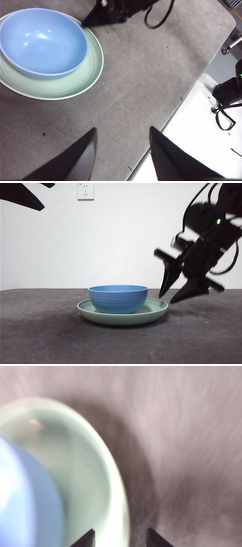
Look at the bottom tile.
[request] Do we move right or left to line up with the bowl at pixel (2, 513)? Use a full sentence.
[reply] Compared with the jaws, the bowl at pixel (2, 513) is off to the left.
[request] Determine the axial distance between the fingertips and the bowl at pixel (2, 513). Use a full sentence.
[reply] In the gripper's forward direction, the gap from the tips to the bowl at pixel (2, 513) measures 66 millimetres.
